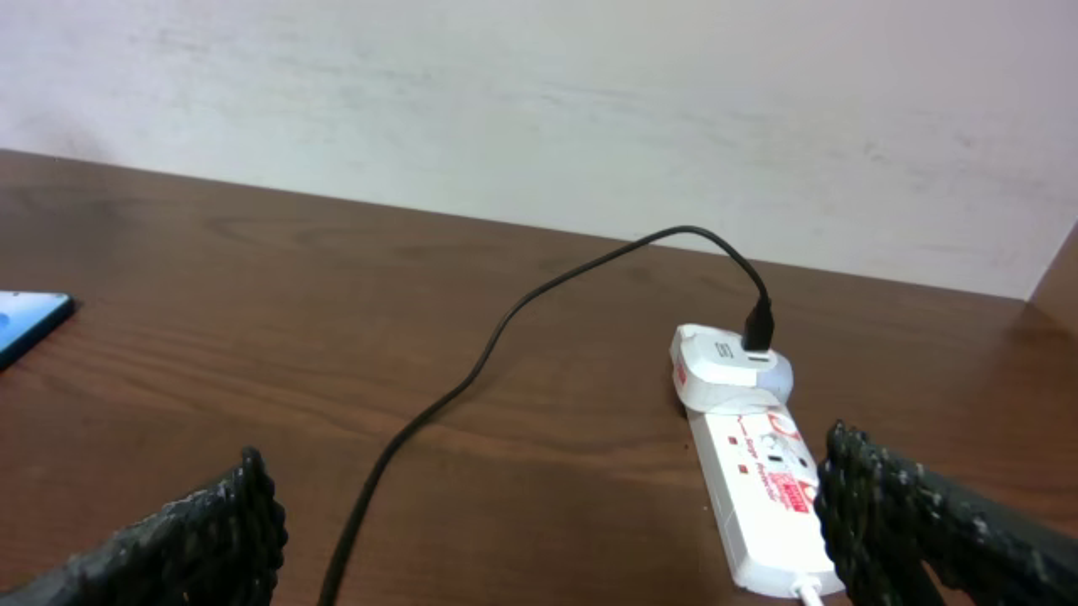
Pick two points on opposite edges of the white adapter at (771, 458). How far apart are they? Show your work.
Physical span: about 6.5 cm
Edges: (705, 475), (808, 450)
Apparent span = sqrt((808 - 705)^2 + (475 - 450)^2) = 106 px
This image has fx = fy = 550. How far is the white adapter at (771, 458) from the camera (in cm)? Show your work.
Distance = focal length * physical span / apparent span = 550 * 6.5 / 106 = 33.7 cm
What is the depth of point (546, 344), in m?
0.428
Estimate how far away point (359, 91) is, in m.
0.563
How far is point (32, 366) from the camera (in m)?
0.339
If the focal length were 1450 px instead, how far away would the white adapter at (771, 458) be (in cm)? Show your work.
Distance = focal length * physical span / apparent span = 1450 * 6.5 / 106 = 88.9 cm
